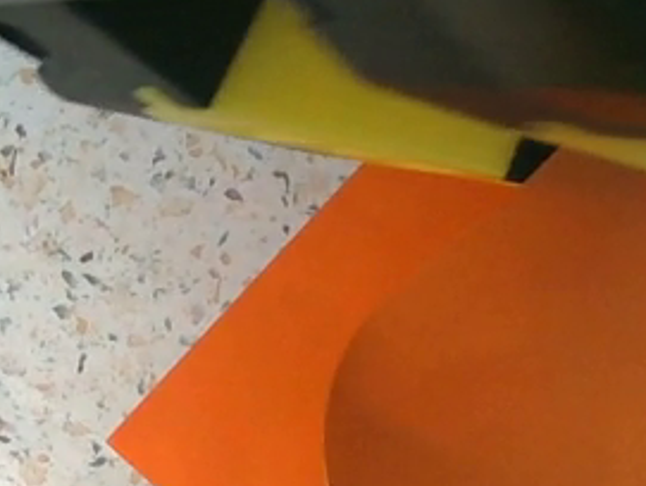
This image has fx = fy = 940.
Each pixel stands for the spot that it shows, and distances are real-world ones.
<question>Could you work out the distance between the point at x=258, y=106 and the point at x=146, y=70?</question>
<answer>11 millimeters.</answer>
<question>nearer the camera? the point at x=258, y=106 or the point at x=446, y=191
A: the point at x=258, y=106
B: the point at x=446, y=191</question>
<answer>A</answer>
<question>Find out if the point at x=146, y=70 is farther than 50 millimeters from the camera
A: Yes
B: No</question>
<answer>A</answer>
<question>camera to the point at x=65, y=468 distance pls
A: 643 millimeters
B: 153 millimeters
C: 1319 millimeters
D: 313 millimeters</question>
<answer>B</answer>
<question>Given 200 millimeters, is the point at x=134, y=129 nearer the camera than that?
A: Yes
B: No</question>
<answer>A</answer>
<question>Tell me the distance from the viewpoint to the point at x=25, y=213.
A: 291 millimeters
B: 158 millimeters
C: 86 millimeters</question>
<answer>B</answer>
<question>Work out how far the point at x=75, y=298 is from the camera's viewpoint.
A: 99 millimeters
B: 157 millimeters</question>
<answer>B</answer>
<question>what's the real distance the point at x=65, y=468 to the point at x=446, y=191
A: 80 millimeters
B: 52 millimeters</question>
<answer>A</answer>
